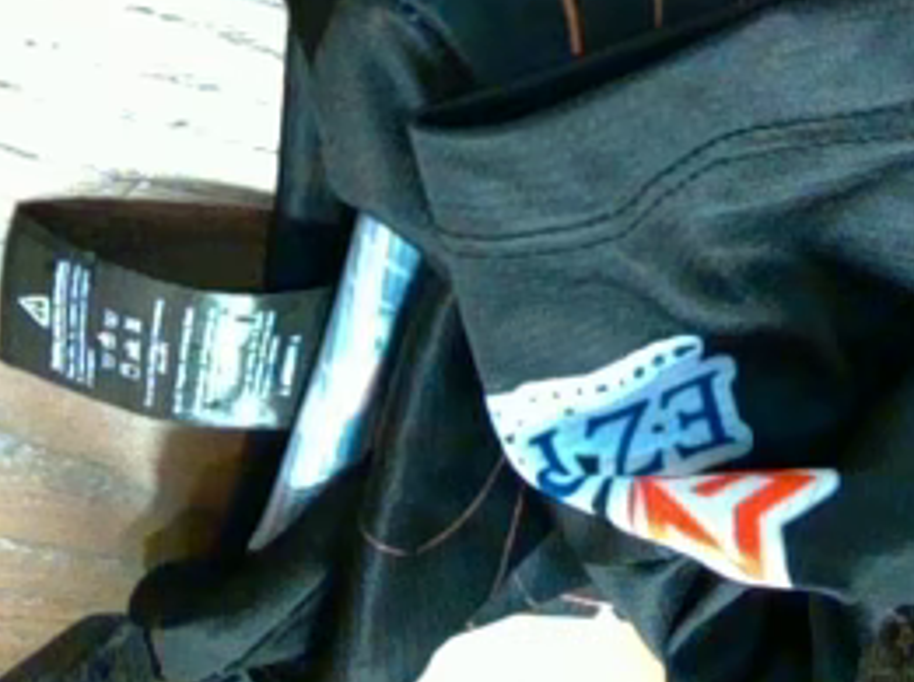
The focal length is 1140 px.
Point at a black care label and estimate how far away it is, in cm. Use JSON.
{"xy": [176, 351], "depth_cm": 16.8}
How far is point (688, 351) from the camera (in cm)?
15.3
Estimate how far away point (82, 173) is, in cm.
16.2
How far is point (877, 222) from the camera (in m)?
0.151
